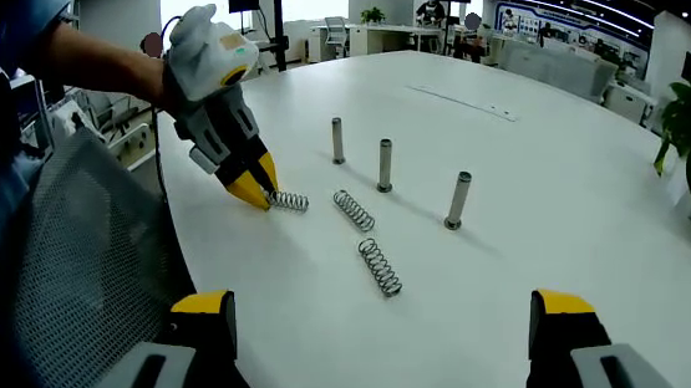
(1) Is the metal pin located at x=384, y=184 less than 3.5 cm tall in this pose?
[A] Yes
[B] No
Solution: B
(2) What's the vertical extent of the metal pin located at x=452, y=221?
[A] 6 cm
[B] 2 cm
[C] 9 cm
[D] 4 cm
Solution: A
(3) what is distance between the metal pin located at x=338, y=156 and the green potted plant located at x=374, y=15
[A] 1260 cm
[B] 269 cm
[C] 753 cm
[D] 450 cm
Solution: D
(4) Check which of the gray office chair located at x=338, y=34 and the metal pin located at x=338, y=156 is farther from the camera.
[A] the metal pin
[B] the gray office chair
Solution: B
